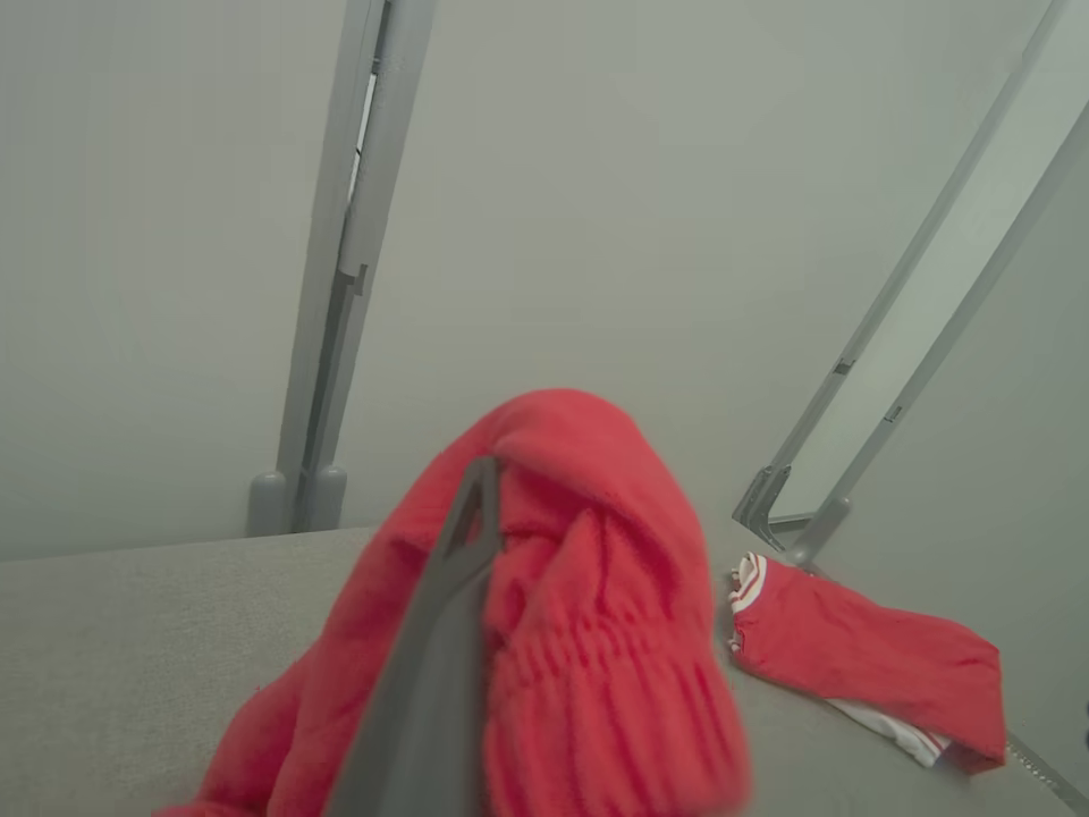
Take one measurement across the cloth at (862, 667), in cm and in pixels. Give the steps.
Physical size ≈ 20.6 cm
Opposite edges: (734, 623), (1003, 716)
Size in the image = sqrt((1003 - 734)^2 + (716 - 623)^2) = 285 px
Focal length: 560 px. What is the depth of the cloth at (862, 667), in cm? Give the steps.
Depth = focal length * physical size / size in the image = 560 * 20.6 / 285 = 40.5 cm
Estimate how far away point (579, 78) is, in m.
0.586
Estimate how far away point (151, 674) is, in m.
0.273
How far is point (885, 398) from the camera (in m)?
1.072
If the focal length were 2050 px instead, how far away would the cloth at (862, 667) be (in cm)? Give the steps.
Depth = focal length * physical size / size in the image = 2050 * 20.6 / 285 = 148.2 cm
